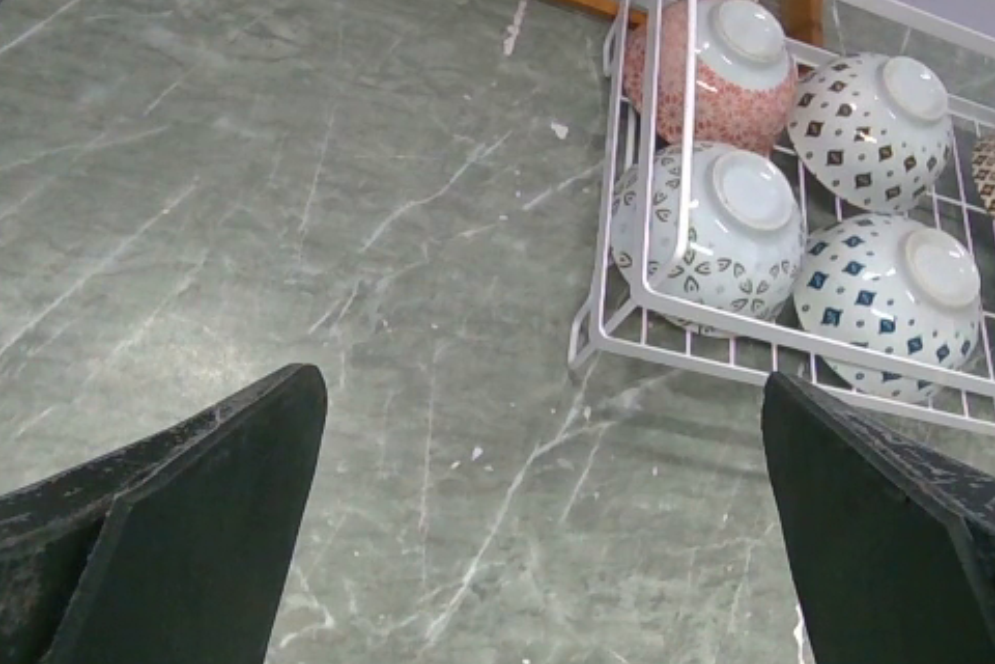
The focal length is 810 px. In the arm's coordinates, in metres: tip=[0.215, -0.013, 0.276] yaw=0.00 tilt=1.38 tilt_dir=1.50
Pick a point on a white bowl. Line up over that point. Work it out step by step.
White bowl: at (888, 285)
Going straight down, the gripper lands at: (353, 584)
Gap right in the picture: about 0.252 m
Gap up in the picture: about 0.156 m
Picture right, in the arm's axes = (cos(yaw), sin(yaw)) = (cos(0.00), sin(0.00)) = (1.000, 0.000)
Picture up, in the arm's axes = (-sin(yaw), cos(yaw)) = (0.000, 1.000)
Move = gap right * picture right + gap up * picture up = 0.252 * (1.000, 0.000) + 0.156 * (0.000, 1.000) = (0.252, 0.156) m
New position = tip + move = (0.215, -0.013) + (0.252, 0.156) = (0.467, 0.143) m
Length of the move = sqrt(0.252^2 + 0.156^2) = 0.296 m
Lined up before moving (within 0.02 m)? 0.296 >= 0.02, so no
